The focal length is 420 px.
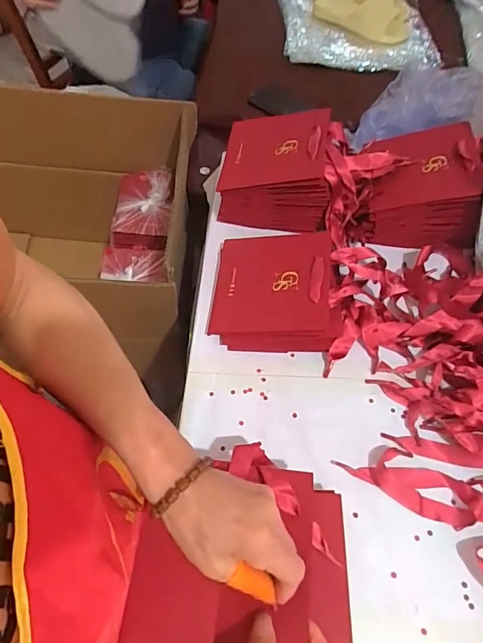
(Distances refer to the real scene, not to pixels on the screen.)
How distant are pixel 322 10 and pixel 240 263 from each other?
2.988 ft

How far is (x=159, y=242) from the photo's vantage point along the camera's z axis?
827 millimetres

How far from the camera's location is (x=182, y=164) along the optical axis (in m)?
0.718

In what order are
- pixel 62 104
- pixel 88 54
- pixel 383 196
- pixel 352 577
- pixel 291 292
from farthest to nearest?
pixel 88 54 > pixel 62 104 > pixel 383 196 > pixel 291 292 > pixel 352 577

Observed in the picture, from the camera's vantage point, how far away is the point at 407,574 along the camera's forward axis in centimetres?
38.5

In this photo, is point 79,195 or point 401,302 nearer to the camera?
point 401,302

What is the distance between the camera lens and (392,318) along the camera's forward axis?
51.3 cm

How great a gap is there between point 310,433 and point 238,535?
191 mm

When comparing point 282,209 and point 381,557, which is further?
point 282,209

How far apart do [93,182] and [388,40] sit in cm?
81.1

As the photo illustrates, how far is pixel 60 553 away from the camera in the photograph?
0.185 metres

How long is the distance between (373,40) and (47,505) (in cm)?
123.3

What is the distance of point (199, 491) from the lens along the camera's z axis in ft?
0.947

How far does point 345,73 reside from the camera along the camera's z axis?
98.8 cm

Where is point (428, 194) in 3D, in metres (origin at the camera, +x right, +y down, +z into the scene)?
(0.235, -0.160, 0.528)

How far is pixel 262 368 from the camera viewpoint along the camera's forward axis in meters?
0.483

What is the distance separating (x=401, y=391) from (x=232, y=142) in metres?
0.405

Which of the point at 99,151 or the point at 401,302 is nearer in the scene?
the point at 401,302

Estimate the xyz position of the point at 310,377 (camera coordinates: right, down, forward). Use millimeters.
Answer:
(79, 64, 481)

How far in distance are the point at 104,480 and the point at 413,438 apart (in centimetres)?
31.4

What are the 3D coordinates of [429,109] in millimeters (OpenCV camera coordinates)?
(277, -312, 618)

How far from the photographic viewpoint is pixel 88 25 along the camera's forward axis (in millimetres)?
890

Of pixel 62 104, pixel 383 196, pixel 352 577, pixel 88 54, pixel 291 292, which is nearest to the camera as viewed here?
pixel 352 577
